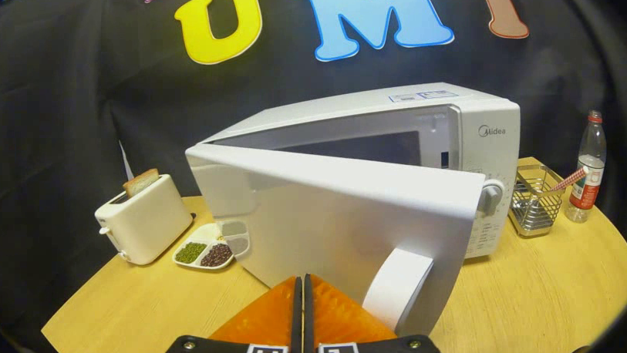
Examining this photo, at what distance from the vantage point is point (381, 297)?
0.103m

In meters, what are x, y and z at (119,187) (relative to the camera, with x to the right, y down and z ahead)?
(-0.763, 0.049, 0.786)

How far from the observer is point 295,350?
70 millimetres

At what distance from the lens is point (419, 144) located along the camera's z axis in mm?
257

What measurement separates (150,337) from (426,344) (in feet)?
1.340

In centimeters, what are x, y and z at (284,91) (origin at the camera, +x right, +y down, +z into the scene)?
(-7.7, -26.1, 63.6)

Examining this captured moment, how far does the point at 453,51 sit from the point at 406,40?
0.406ft

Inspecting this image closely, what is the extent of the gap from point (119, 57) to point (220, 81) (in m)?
0.515

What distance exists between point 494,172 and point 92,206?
43.13 inches

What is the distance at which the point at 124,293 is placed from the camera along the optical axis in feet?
1.144

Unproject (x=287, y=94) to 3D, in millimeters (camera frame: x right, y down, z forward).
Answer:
(-68, -251, 639)

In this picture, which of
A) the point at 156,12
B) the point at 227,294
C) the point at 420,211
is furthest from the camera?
the point at 156,12

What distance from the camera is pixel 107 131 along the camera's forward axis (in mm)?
727

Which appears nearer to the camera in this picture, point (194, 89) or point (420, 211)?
point (420, 211)

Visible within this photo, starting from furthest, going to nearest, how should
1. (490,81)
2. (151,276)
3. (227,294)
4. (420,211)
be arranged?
(490,81)
(151,276)
(227,294)
(420,211)

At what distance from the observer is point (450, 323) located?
0.214 metres

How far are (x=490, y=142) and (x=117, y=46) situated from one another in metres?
1.153

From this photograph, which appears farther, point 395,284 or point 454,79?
point 454,79

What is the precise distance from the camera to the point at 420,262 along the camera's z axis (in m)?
0.106

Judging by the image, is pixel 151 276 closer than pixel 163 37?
Yes

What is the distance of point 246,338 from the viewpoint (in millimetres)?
76

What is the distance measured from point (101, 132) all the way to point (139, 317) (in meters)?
0.808

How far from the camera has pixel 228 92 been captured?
2.161 ft
